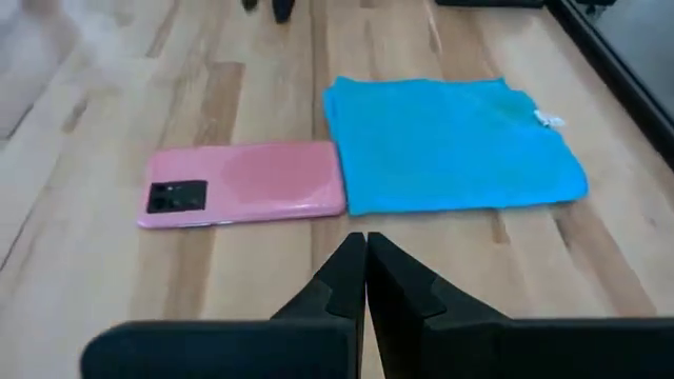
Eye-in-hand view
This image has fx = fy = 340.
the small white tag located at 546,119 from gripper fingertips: 308 mm.
